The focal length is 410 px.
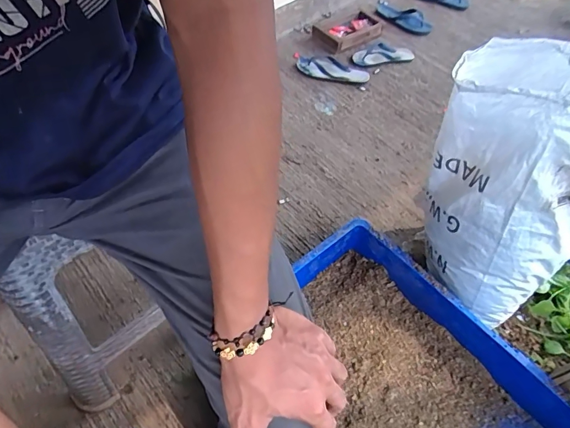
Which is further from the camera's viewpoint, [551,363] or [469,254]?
[551,363]

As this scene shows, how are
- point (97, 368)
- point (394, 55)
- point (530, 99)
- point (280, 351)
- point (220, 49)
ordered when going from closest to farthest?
point (220, 49) < point (280, 351) < point (530, 99) < point (97, 368) < point (394, 55)

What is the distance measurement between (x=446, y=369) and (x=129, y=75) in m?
0.81

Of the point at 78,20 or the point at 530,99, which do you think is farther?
the point at 530,99

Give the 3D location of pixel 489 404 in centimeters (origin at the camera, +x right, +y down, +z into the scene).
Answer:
(41.7, 38.9, 83.1)

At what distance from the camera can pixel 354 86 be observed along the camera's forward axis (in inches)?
57.21

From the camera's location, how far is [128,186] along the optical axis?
0.40 metres

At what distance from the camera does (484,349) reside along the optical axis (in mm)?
837

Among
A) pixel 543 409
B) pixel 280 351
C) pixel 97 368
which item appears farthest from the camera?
pixel 543 409

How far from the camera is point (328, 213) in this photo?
111.5cm

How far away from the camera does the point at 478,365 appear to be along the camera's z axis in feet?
2.83

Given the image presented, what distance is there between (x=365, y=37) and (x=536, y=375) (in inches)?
53.04

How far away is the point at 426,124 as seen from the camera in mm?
1353

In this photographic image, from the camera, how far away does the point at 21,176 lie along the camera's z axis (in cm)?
35.4

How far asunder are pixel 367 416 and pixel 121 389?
489mm

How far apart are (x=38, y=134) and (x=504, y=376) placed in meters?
0.91

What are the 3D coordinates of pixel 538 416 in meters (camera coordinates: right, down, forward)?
(0.506, 0.403, 0.811)

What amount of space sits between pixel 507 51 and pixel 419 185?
53.8cm

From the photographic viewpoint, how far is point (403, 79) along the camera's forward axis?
151.5 cm

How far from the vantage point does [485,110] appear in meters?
0.64

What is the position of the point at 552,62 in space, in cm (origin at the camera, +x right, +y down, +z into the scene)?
(44.4, -25.1, 67.6)

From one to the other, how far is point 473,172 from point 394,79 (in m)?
0.90

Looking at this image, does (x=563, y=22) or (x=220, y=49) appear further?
(x=563, y=22)
